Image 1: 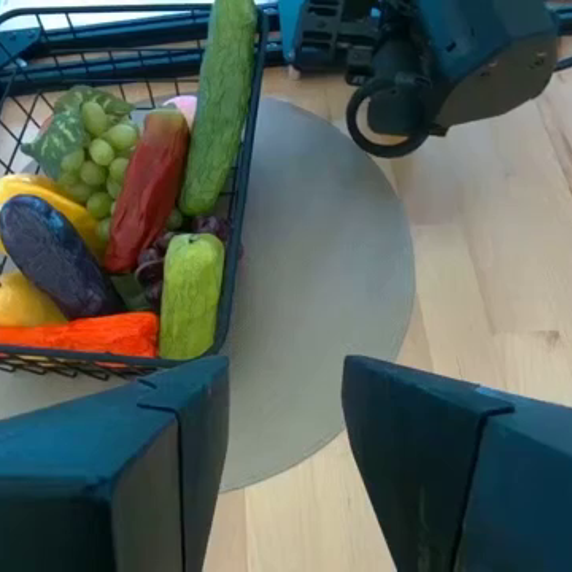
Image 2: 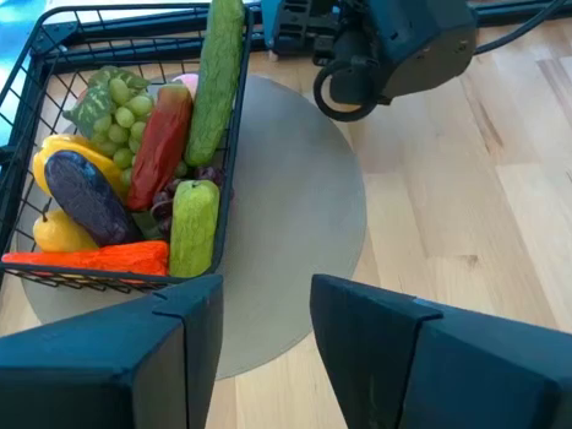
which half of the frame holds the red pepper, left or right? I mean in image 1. left
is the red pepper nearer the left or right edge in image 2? left
